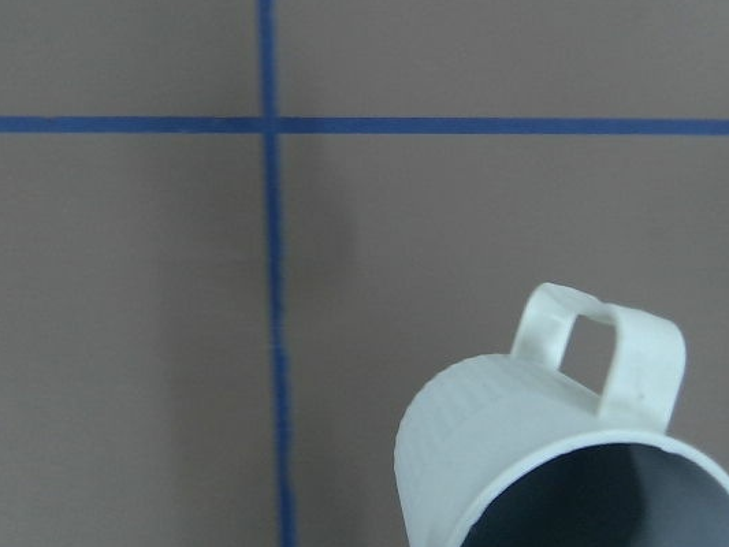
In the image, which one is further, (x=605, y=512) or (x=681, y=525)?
(x=605, y=512)

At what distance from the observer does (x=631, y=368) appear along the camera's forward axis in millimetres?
157

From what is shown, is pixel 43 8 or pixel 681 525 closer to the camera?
pixel 681 525

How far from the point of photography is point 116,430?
387 mm

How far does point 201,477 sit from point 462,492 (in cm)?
27.7

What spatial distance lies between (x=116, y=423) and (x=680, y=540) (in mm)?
317

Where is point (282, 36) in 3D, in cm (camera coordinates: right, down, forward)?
(-4.7, -13.7, 36.5)

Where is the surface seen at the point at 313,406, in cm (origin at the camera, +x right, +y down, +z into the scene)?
(-3.0, 7.9, 38.2)

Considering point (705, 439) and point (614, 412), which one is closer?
point (614, 412)

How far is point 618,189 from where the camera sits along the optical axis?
36.6 cm

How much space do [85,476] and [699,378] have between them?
372mm

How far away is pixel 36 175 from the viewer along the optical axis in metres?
0.376

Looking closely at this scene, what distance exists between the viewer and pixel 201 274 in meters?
0.378

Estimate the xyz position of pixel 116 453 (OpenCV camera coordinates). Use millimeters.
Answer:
(-147, 107, 388)

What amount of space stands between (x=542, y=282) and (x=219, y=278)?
19.0 cm

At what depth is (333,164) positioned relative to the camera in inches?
14.58

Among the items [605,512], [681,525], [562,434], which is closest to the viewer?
[562,434]

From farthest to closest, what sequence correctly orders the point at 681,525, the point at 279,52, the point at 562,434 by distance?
the point at 279,52 > the point at 681,525 > the point at 562,434

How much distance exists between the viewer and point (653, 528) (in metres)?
0.183

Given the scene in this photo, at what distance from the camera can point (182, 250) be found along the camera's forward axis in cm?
37.7

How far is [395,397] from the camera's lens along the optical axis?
380mm

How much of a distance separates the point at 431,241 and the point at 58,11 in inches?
9.92

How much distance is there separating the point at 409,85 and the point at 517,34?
69mm
